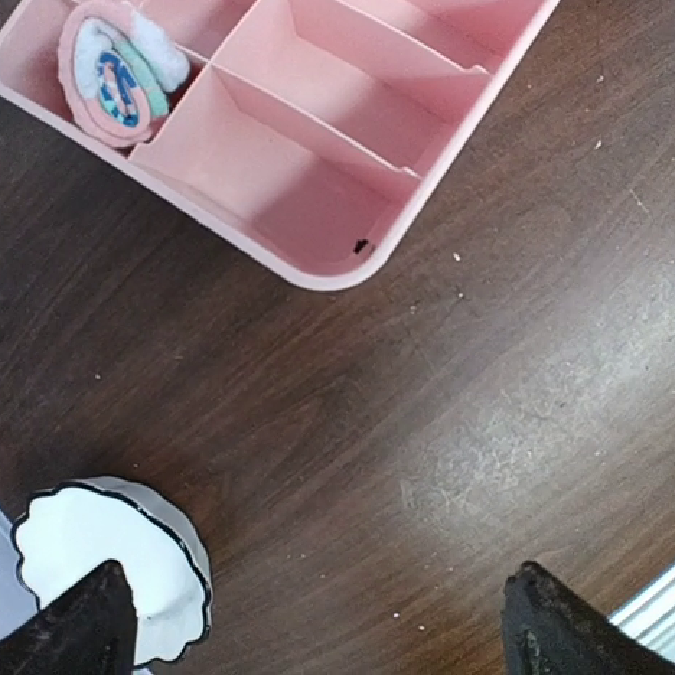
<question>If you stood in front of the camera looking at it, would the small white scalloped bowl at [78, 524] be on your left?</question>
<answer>No.</answer>
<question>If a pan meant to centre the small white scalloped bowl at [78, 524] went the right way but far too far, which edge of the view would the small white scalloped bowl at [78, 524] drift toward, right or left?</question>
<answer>Right.</answer>
